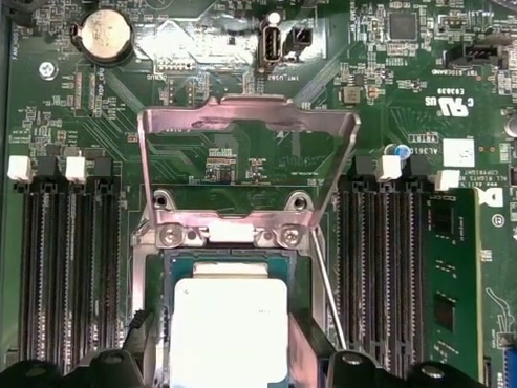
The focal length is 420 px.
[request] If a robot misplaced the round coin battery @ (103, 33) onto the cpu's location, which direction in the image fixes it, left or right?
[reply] Left.
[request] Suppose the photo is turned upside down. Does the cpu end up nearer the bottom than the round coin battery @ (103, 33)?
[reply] No.
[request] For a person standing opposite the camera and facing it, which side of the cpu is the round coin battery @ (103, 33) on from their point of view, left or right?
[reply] Right.
